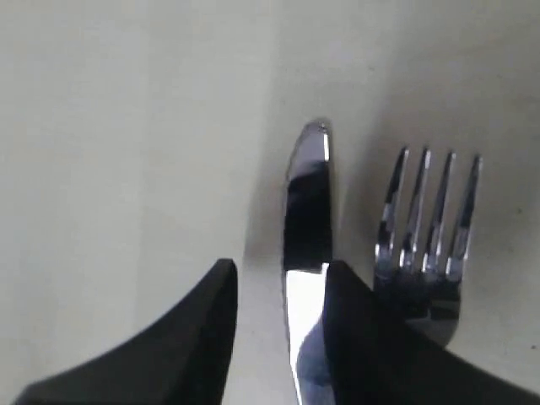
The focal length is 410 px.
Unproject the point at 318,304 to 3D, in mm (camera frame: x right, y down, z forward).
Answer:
(16, 38, 135)

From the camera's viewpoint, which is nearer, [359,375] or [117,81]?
[359,375]

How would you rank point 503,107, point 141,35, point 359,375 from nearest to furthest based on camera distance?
point 359,375
point 503,107
point 141,35

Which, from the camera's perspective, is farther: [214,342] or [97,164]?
[97,164]

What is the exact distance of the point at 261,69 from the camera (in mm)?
127

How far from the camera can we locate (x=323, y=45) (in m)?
0.121

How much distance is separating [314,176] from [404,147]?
2.8 cm

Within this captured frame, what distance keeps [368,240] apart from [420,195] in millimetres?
21

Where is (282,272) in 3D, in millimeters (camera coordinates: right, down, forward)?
(4, 28, 138)

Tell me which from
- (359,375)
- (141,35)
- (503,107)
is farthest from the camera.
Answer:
(141,35)

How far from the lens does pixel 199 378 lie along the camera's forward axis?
0.224 ft

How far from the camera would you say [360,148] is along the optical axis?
0.406ft

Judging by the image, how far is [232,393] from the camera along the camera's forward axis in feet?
0.505

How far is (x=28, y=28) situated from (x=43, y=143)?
1.57 inches

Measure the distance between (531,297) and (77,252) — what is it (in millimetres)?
153

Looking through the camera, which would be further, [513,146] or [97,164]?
[97,164]

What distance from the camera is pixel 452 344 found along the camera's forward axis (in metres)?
0.129

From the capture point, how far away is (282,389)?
14.8 centimetres

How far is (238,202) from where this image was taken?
0.451ft

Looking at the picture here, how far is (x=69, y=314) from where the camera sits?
6.54 inches

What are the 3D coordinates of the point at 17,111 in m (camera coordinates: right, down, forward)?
(-0.091, -0.027, 0.152)

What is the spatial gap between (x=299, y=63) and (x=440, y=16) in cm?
3.9

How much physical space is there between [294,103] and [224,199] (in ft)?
0.129
